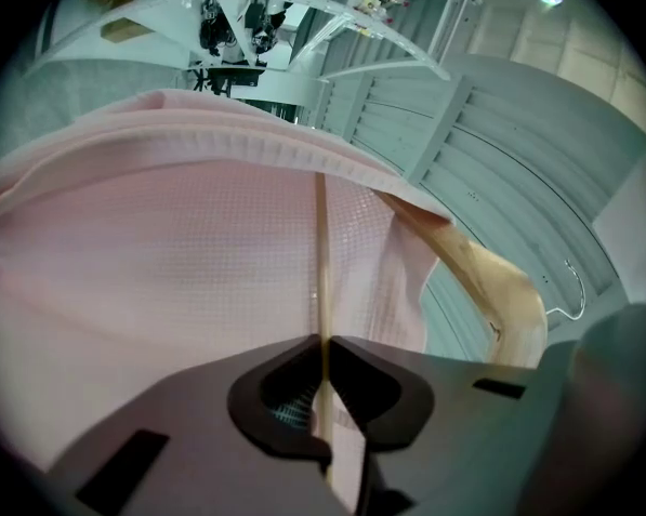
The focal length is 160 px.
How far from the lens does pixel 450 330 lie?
1.344 meters

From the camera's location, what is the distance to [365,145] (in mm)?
2355

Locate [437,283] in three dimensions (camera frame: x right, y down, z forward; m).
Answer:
(1.214, 0.273, 1.511)

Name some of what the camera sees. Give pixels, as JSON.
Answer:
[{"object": "hook", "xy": [582, 301]}]

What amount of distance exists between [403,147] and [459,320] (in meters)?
2.087

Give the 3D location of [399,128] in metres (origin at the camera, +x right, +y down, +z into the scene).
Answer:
(0.985, -1.689, 1.679)

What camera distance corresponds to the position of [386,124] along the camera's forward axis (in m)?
1.860

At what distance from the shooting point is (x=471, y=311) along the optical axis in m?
1.161

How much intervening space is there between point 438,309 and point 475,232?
0.879 meters

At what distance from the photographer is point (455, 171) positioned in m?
1.207

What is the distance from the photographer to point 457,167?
117.8 cm

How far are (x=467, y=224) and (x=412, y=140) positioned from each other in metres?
1.193

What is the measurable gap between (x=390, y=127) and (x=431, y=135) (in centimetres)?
92.6

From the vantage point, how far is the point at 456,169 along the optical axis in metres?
1.193

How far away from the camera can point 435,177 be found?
4.652 ft
